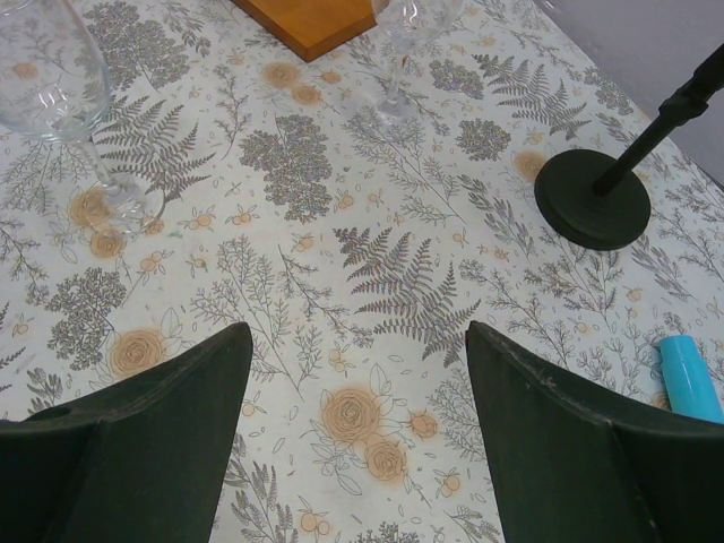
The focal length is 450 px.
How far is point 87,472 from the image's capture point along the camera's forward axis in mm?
62

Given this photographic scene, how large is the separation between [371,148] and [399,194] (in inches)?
2.39

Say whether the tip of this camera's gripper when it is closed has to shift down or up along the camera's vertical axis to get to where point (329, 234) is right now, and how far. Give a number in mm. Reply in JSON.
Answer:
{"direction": "up", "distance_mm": 57}

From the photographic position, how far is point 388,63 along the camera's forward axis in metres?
0.51

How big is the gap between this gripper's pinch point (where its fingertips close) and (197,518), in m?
0.07

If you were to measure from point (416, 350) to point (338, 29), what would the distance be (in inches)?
14.51

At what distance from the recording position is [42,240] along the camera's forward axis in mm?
374

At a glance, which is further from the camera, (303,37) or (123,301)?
(303,37)

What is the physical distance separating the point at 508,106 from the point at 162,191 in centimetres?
37.8

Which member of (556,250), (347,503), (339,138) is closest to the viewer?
(347,503)

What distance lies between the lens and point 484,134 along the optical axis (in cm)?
47.7

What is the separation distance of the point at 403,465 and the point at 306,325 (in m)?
0.13

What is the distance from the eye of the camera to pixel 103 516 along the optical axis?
0.07 metres

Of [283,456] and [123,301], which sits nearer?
[283,456]

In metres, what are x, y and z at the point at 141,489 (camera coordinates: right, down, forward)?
(-0.038, 0.037, 0.077)

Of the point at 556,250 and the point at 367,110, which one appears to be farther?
the point at 367,110

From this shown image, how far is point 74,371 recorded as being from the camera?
1.088 feet

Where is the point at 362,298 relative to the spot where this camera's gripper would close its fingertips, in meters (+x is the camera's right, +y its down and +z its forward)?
(0.001, -0.001, 0.231)

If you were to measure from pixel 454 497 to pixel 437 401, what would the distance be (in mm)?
69

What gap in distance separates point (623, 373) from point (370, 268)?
234 mm

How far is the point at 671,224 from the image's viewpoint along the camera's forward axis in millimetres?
450

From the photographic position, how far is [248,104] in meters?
0.46

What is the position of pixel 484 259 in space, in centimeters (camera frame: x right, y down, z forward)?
(11.2, -1.5, 40.9)

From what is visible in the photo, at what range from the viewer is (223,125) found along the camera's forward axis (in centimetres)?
44.7

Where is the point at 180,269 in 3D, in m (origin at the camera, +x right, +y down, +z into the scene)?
(-0.154, -0.006, 0.375)

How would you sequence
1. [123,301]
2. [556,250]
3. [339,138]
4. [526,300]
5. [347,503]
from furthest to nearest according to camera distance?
[339,138]
[556,250]
[526,300]
[123,301]
[347,503]

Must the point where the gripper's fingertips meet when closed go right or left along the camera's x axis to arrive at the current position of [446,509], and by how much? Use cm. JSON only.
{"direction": "right", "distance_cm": 6.1}
